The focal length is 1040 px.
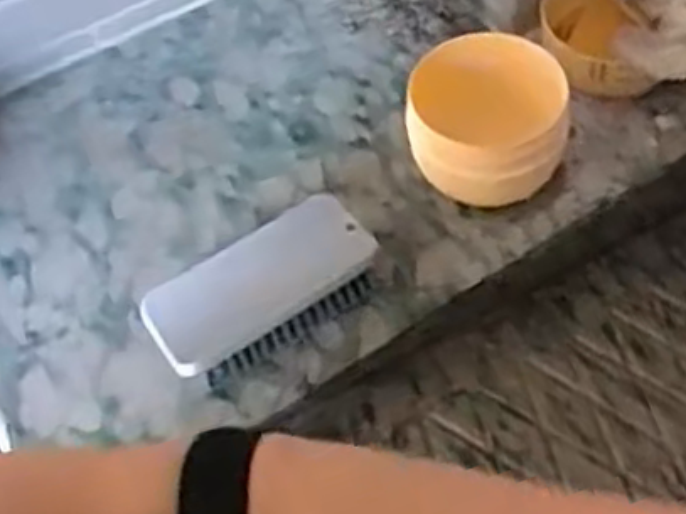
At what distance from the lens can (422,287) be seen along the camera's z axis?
2.170ft

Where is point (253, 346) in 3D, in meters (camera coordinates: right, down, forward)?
(-0.050, 0.050, 0.617)

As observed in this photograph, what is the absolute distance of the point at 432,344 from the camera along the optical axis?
726 mm

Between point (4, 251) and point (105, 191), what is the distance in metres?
0.073

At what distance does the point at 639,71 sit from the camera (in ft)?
2.309

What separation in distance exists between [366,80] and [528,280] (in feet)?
0.626

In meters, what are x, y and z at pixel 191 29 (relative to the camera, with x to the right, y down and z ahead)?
(-0.115, -0.175, 0.806)

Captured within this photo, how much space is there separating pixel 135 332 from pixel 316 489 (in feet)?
1.150

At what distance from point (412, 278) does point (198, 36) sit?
0.907 ft

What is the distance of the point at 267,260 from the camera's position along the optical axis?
634 millimetres

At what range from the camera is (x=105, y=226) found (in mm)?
708

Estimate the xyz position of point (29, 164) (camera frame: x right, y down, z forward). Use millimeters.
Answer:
(-210, -64, 737)

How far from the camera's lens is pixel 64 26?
769 millimetres

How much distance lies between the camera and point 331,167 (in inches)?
28.17

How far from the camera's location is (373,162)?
0.724 meters

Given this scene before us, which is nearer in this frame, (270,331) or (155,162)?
(270,331)

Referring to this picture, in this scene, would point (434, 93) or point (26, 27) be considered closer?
point (434, 93)

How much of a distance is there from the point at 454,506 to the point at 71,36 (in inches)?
22.49

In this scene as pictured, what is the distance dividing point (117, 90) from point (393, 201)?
22.7 centimetres

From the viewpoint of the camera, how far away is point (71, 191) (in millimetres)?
731

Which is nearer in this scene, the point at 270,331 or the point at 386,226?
the point at 270,331
